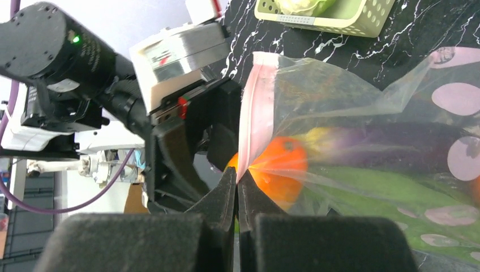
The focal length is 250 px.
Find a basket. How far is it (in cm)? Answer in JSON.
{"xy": [350, 24], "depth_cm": 30.3}
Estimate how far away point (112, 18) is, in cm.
59.2
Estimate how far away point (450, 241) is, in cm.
27.4
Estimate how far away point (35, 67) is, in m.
0.16
